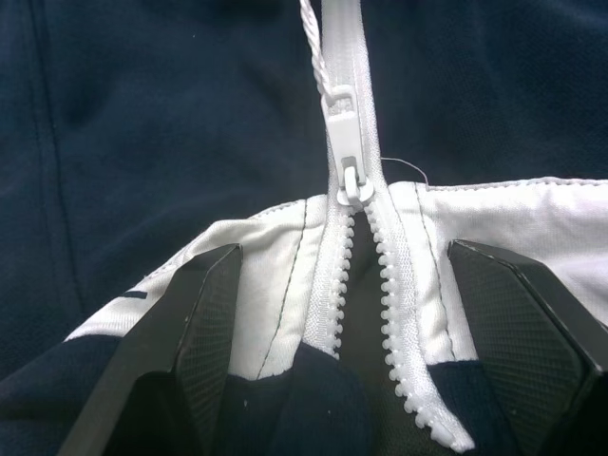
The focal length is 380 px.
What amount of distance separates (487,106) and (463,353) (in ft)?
0.224

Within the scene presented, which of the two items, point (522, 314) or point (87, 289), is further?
point (87, 289)

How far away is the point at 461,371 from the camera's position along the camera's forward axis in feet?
0.274

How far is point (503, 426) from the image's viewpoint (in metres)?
0.076

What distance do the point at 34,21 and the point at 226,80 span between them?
0.276 ft

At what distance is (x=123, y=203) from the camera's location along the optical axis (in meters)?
0.111

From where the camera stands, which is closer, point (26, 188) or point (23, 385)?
point (23, 385)

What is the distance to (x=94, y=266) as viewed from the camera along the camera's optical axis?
101mm

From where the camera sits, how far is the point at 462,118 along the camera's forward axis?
4.24 inches

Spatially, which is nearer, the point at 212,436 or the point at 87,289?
the point at 212,436

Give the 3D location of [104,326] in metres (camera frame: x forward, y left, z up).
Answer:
(0.087, 0.047, -0.023)

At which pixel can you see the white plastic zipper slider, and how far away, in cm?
[348,151], 10.3 cm

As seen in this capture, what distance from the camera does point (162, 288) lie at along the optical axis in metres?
0.094

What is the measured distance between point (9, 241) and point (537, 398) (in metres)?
0.139

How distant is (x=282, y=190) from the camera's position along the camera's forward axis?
0.112 metres

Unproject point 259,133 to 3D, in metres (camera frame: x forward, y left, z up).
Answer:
(0.117, 0.014, 0.030)

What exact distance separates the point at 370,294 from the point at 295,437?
3.8 centimetres

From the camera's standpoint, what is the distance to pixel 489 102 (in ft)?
0.345
